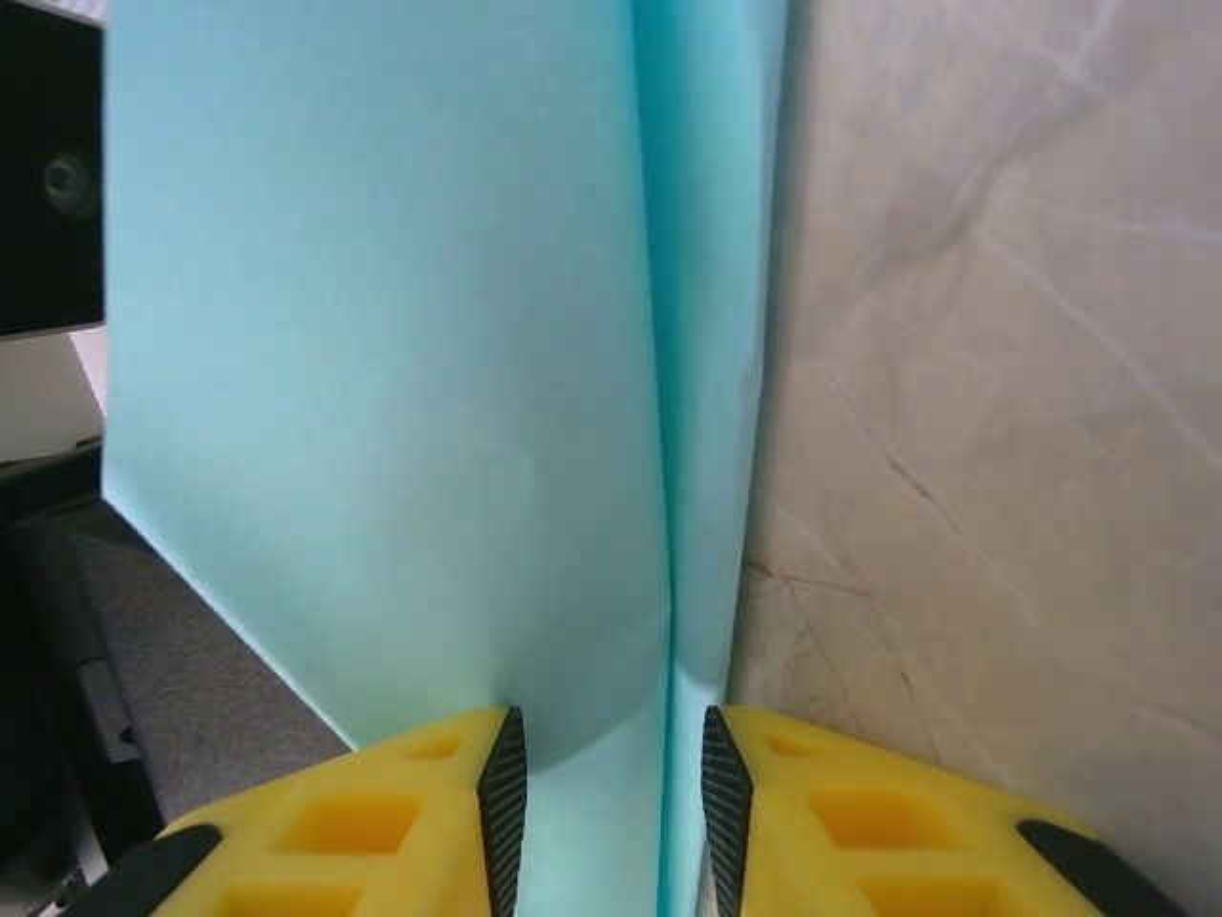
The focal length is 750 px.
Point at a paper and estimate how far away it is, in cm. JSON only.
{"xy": [396, 325], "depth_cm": 8.2}
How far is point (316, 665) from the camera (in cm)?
9.3
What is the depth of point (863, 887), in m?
0.06
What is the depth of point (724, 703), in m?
0.10
